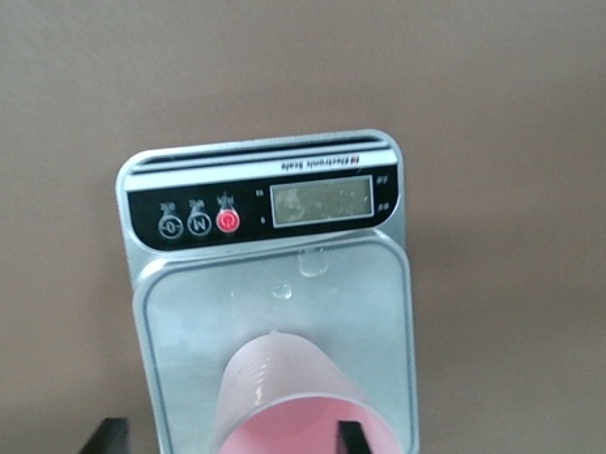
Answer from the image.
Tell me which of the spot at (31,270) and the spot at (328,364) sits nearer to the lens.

From the camera's viewpoint, the closer of the spot at (31,270) and the spot at (328,364) is the spot at (328,364).

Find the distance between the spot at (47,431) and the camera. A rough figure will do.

Seen from the camera, the spot at (47,431) lies at a depth of 28 centimeters.

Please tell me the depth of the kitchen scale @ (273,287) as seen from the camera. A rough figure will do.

Relative to the camera, the kitchen scale @ (273,287) sits at a depth of 25 centimeters.

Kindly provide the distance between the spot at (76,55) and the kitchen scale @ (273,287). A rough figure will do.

The straight-line distance between the spot at (76,55) and the kitchen scale @ (273,287) is 15 centimeters.

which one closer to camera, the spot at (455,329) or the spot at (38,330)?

In the comparison between the spot at (455,329) and the spot at (38,330), the closer to the camera is the spot at (38,330).

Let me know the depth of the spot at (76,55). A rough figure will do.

The distance from the camera to the spot at (76,55) is 25 centimeters.

